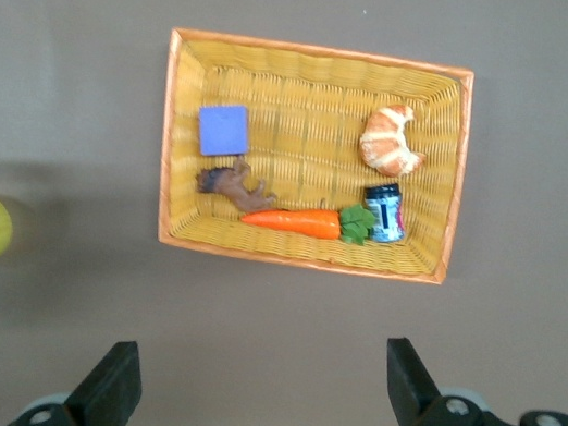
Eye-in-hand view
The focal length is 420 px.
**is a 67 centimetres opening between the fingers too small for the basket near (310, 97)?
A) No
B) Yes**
A

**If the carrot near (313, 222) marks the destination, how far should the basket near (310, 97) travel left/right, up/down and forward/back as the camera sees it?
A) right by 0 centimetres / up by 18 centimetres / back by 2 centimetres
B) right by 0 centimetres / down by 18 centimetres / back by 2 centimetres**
B

